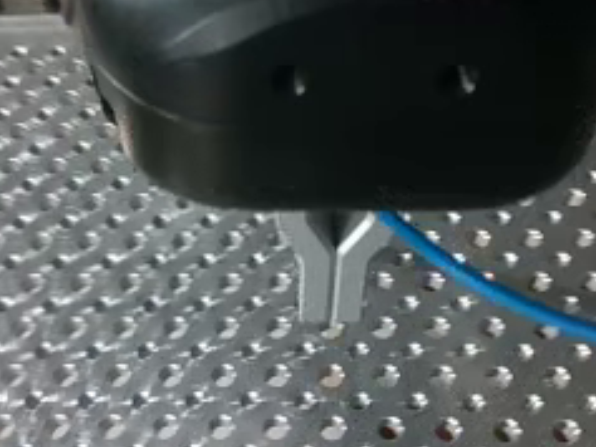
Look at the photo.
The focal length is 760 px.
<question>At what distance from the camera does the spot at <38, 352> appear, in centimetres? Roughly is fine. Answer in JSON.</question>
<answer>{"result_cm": 29}</answer>
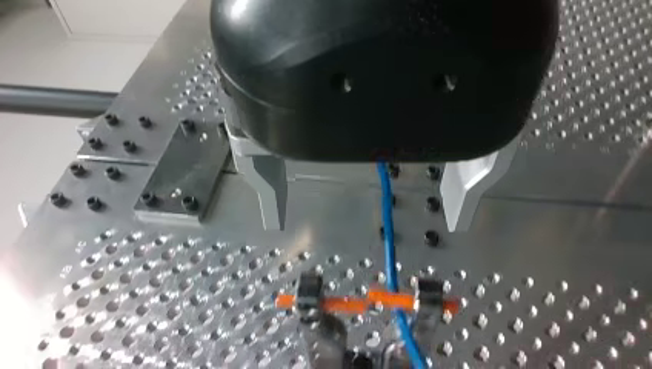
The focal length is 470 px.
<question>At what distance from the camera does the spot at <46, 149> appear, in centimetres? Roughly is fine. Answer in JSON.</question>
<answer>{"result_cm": 144}</answer>
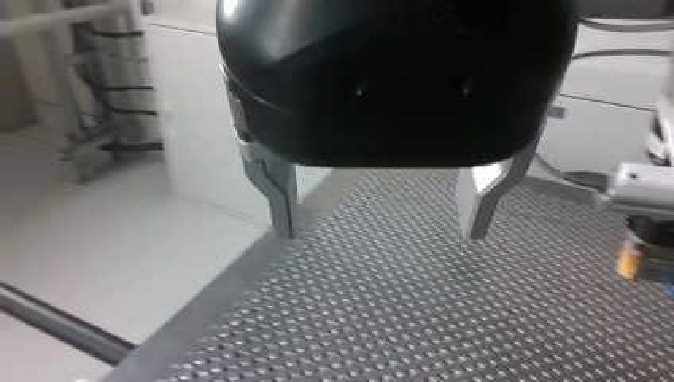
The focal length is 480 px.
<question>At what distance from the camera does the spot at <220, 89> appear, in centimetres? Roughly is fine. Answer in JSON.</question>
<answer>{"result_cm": 166}</answer>
